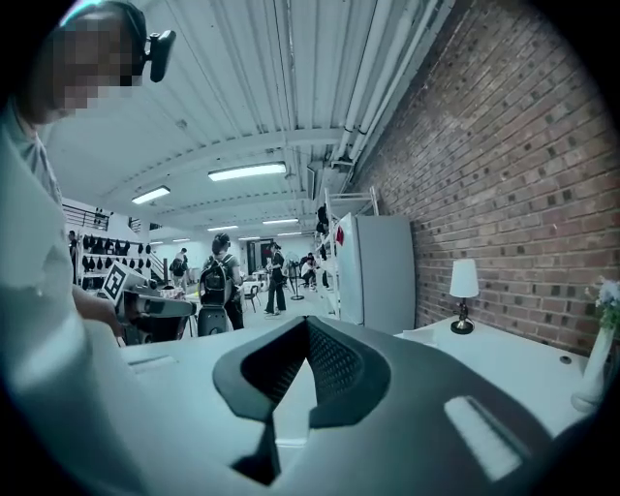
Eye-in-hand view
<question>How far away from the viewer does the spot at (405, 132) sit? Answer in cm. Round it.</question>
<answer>98 cm</answer>
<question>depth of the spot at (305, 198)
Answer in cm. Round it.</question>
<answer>361 cm</answer>
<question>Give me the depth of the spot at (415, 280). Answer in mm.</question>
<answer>1058 mm</answer>
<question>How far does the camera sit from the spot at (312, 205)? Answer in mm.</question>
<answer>3811 mm</answer>
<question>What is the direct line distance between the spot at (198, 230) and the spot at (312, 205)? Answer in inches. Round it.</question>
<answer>136 in</answer>
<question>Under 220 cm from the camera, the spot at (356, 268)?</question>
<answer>Yes</answer>
